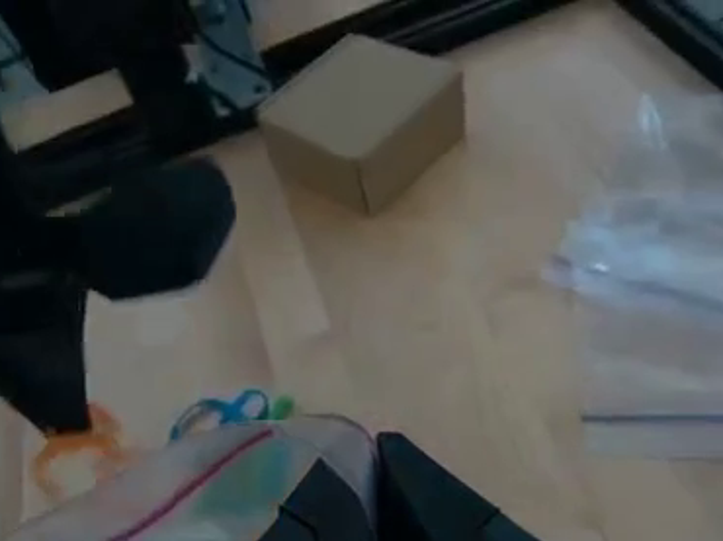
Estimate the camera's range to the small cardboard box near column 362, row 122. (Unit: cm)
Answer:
42.0
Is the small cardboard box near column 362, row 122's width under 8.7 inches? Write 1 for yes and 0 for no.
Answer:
1
